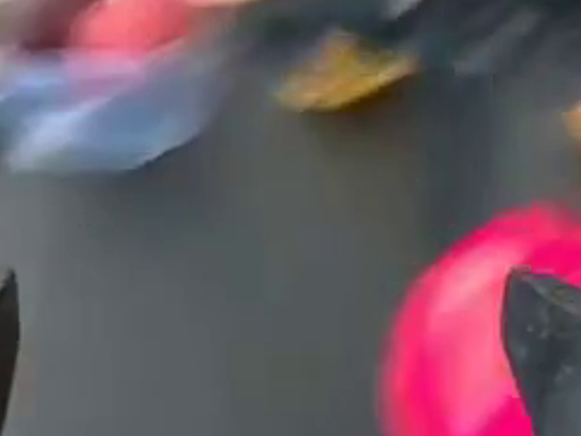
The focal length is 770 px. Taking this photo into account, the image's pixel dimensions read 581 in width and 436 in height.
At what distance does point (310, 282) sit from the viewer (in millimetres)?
432

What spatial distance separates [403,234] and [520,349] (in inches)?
13.69

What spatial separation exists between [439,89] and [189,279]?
0.802 feet

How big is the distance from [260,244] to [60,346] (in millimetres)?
129

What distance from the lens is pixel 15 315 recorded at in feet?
0.341

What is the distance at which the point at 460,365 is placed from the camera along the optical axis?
238 millimetres

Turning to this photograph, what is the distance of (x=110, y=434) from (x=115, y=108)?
9.12 inches

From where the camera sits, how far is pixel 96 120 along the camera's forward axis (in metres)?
0.518

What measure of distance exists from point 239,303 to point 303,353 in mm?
51

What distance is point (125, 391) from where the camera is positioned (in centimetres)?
38.5

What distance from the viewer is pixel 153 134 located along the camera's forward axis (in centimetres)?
53.7

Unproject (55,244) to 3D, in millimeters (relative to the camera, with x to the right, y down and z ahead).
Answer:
(-151, 17, 483)

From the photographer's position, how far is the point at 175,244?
46.9 centimetres

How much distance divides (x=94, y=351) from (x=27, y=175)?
19.5cm

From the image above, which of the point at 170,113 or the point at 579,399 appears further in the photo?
the point at 170,113

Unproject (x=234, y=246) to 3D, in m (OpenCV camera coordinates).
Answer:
(-0.035, 0.017, 0.463)

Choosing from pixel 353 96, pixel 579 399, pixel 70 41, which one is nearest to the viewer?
pixel 579 399

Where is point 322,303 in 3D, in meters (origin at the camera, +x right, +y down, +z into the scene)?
(0.015, 0.045, 0.418)

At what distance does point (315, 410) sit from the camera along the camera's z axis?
0.366 m

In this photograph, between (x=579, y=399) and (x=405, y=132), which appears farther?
(x=405, y=132)

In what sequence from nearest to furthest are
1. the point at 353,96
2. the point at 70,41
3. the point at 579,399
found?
the point at 579,399, the point at 70,41, the point at 353,96

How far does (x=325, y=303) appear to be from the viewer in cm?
41.8

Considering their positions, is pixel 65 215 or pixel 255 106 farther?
pixel 255 106
